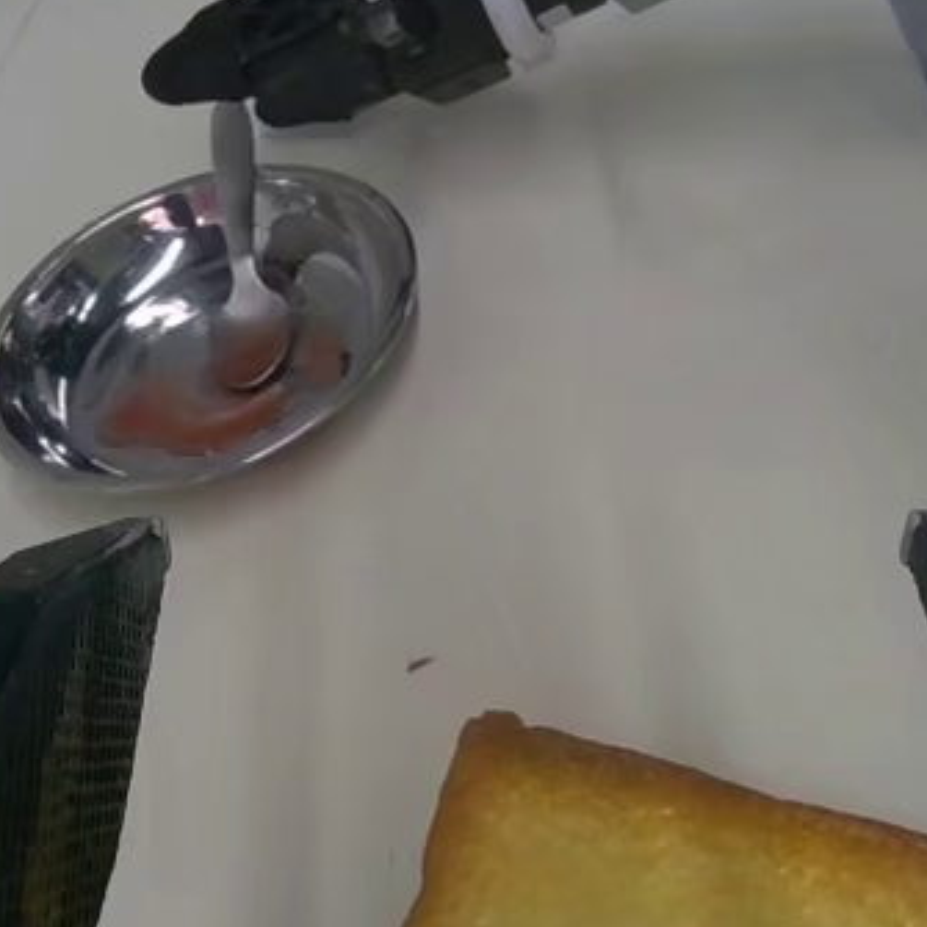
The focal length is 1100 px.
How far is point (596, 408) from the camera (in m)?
0.301
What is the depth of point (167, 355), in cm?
34.8
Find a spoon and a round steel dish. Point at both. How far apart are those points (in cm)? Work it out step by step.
Spoon: at (255, 330), depth ~ 34.6 cm
Round steel dish: at (101, 394), depth ~ 34.2 cm
Gap across the image ~ 5.2 cm
Depth gap = 34.6 - 34.2 = 0.4 cm
Straight-line distance = sqrt(gap across the image**2 + depth gap**2) = sqrt(5.2**2 + 0.4**2) = 5.2 cm
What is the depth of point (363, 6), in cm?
32.8
